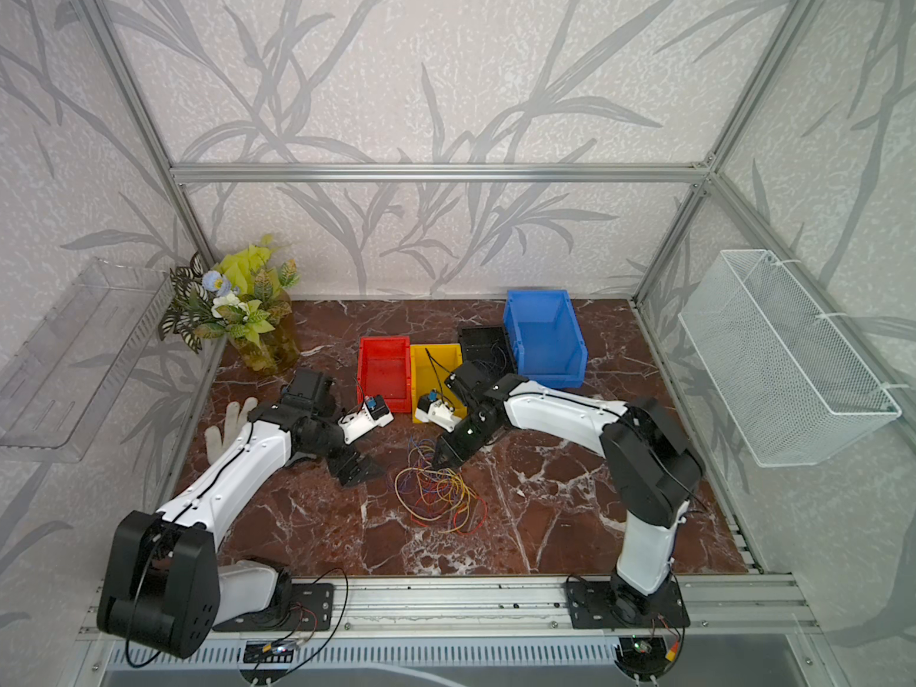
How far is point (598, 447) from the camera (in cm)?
50.9
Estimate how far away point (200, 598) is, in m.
0.420
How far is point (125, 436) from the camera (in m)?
0.851
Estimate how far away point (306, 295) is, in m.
1.269
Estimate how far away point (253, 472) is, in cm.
52.3
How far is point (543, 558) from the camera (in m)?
0.808
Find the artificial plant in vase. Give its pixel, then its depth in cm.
(240, 298), 91.3 cm
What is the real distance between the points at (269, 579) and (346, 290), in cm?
79.7
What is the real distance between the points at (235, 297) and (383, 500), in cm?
52.1
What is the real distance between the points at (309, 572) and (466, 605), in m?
0.287
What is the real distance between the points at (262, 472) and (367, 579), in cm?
37.9
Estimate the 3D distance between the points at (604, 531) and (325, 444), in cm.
56.6
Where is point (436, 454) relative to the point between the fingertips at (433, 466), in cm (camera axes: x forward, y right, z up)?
-2.0, 0.6, 2.9
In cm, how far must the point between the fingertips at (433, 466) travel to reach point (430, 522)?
10.4
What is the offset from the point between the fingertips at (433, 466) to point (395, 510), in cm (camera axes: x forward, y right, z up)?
-1.0, -7.6, -8.4
